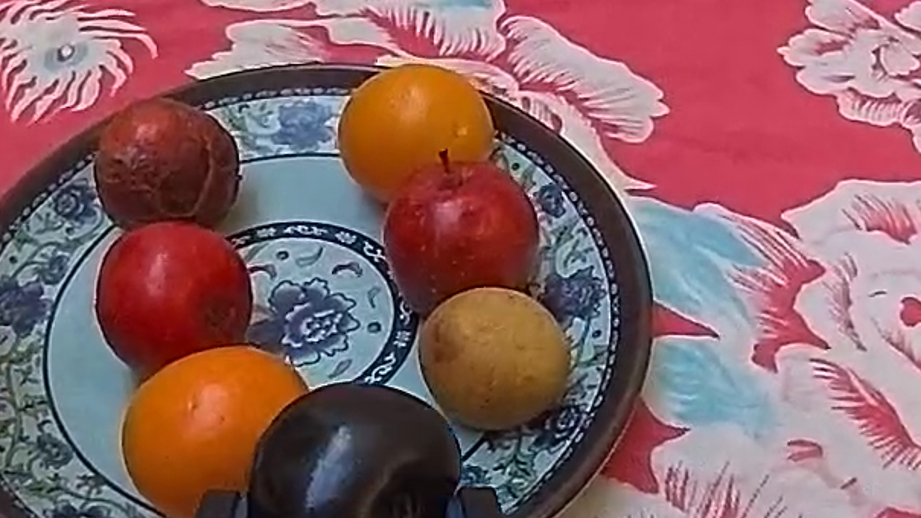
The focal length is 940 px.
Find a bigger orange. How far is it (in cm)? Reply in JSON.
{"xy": [195, 424], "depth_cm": 15.0}
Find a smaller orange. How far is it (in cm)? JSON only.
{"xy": [414, 115], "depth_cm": 19.8}
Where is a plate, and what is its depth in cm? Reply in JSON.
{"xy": [34, 390], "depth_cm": 18.8}
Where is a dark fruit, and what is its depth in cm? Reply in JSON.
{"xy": [355, 473], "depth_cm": 11.0}
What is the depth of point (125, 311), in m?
0.17
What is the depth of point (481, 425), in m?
0.17
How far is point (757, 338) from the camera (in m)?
0.19
